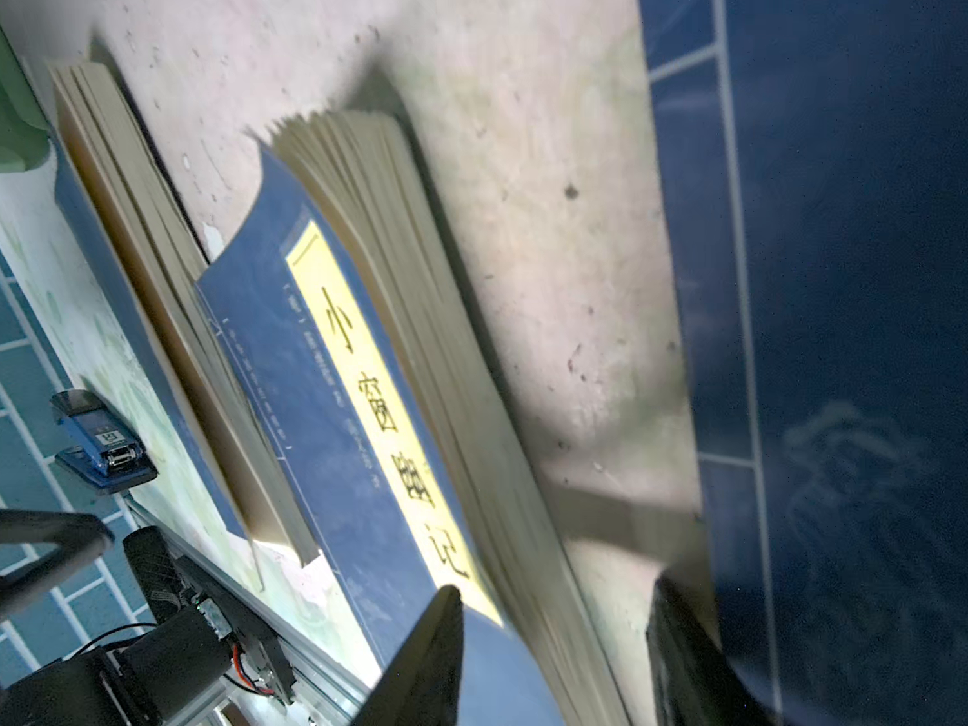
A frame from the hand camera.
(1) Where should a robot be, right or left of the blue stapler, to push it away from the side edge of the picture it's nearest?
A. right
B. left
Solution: B
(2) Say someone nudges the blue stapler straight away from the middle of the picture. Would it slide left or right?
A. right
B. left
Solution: B
